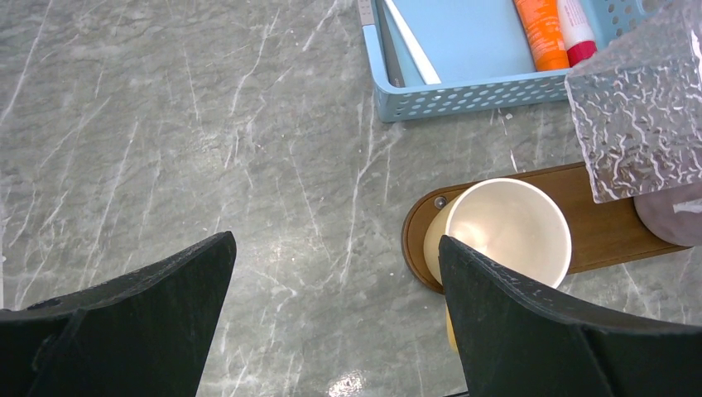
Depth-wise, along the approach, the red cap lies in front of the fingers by eleven inches.
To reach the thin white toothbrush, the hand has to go right.
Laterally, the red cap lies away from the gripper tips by ten inches right.
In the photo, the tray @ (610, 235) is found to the right of the gripper.
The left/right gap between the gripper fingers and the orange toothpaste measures eight inches right.
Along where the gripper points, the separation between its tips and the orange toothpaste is ten inches.
